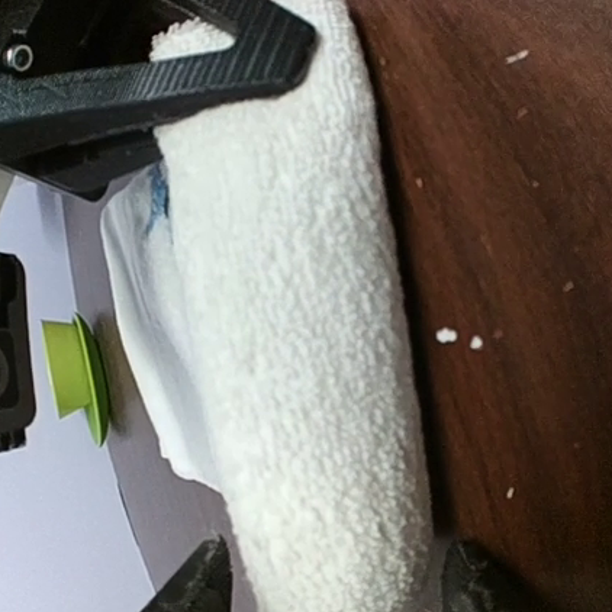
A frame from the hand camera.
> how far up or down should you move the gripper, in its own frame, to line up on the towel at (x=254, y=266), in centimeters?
up by 6.1cm
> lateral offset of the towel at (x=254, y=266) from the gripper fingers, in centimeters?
left by 1.4cm
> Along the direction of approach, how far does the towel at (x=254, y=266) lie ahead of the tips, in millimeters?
12mm
